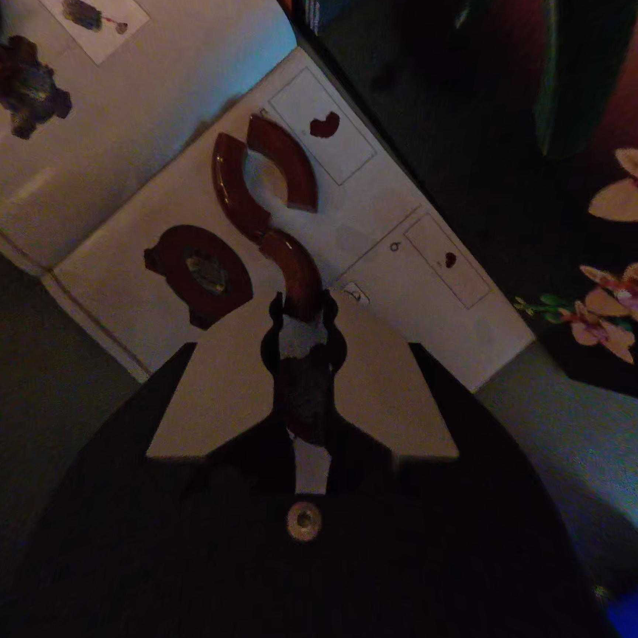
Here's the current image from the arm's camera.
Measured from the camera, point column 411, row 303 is 16 cm away.
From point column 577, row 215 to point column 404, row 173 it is 8 cm.
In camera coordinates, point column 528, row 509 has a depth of 6 cm.
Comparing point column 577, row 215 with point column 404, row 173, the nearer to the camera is point column 577, row 215.
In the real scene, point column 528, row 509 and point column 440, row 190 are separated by 13 cm, point to point.
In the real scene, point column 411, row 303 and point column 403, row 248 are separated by 3 cm, point to point.
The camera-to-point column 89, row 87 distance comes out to 14 cm.
